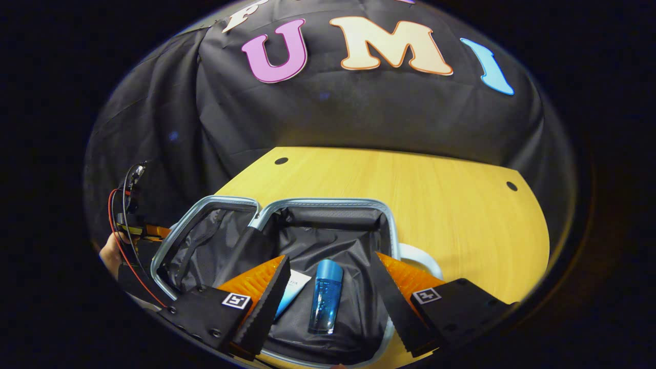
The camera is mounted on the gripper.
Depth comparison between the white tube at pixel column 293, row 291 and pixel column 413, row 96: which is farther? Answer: Pixel column 413, row 96
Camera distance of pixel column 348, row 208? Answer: About 27.5 centimetres
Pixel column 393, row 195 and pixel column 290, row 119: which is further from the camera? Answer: Pixel column 290, row 119
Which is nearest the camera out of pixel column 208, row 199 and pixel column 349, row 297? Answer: Pixel column 349, row 297
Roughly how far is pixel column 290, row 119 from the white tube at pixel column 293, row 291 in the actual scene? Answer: About 62.4 centimetres
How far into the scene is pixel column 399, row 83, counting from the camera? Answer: About 38.7 centimetres
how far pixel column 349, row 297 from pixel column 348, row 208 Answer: About 16.6 centimetres
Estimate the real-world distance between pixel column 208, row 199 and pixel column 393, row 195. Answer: About 47.5 centimetres
